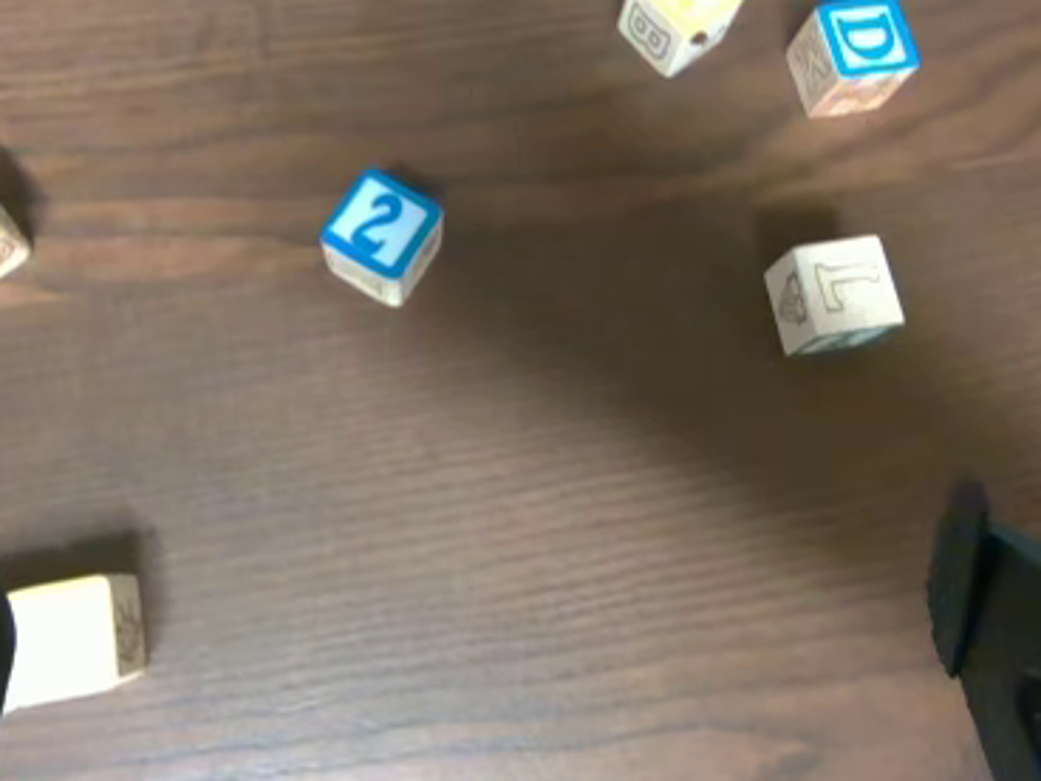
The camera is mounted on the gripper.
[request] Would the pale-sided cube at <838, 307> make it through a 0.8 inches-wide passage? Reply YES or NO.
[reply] NO
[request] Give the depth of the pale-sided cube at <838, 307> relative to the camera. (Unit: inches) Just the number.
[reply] 11
